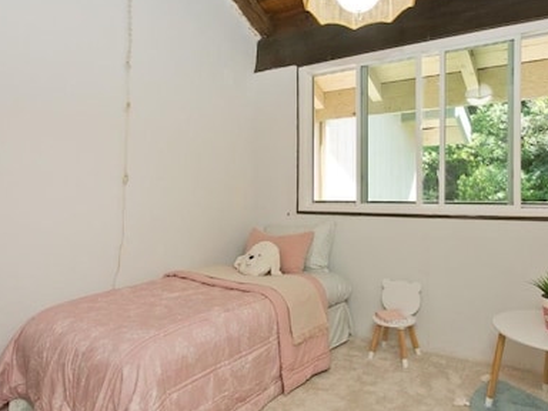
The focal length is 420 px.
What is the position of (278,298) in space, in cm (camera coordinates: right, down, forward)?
(4, 54, 245)

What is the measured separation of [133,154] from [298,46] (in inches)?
66.2

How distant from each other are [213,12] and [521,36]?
91.6 inches

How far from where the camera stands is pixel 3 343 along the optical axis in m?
2.27

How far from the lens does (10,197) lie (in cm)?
227

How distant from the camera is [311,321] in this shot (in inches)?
102

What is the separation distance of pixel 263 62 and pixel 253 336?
254cm

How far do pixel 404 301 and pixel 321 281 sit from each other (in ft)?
2.06

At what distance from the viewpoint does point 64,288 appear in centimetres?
251

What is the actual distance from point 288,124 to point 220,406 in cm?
239

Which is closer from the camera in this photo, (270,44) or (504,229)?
(504,229)

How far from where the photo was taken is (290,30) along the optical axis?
3619 millimetres

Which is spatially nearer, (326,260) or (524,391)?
(524,391)

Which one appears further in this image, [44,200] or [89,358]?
[44,200]

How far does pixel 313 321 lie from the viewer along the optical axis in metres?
2.61

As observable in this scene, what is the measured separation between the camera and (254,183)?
154 inches

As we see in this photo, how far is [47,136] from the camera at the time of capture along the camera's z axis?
2409 millimetres

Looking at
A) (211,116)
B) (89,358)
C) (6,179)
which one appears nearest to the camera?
(89,358)

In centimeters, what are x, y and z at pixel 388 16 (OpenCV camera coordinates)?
(57, -93, 199)

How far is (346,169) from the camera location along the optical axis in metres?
3.50

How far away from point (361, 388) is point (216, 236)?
1694mm

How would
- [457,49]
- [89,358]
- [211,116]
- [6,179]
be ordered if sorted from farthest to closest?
[211,116] > [457,49] > [6,179] > [89,358]

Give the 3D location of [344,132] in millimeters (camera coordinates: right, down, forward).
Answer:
(611, -630, 3505)
